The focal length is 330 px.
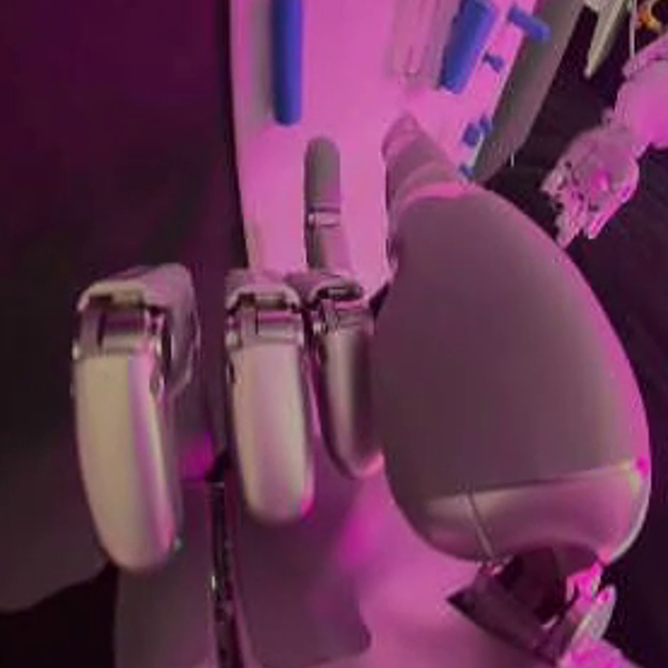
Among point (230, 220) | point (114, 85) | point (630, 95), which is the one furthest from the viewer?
point (630, 95)

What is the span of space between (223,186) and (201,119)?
0.035 meters

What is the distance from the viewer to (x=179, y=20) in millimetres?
89

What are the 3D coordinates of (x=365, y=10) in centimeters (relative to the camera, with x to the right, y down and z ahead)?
(1.2, -13.5, 13.5)

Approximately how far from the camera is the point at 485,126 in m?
0.325

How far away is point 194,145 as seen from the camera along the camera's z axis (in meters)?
0.129

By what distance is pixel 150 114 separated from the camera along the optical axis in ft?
0.347

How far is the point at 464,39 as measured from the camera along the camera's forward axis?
6.42 inches

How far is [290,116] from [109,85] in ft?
0.254

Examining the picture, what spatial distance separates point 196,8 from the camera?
9.0 centimetres

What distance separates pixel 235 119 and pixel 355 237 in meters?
0.174

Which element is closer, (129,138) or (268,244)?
(129,138)

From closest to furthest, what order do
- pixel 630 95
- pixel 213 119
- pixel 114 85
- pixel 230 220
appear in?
pixel 114 85, pixel 213 119, pixel 230 220, pixel 630 95

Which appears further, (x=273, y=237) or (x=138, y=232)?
(x=273, y=237)

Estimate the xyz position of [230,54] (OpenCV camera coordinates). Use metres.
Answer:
(-0.047, -0.088, 0.111)

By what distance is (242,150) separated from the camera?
14.6 centimetres

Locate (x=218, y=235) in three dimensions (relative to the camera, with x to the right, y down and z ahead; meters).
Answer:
(-0.065, -0.041, 0.172)

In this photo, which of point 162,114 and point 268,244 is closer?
point 162,114

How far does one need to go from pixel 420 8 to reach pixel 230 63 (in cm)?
12.7

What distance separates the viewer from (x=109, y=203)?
11.6 cm

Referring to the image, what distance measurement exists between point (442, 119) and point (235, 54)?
225 millimetres

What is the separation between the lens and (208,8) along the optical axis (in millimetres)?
92

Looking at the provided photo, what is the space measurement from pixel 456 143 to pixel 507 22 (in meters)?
0.124
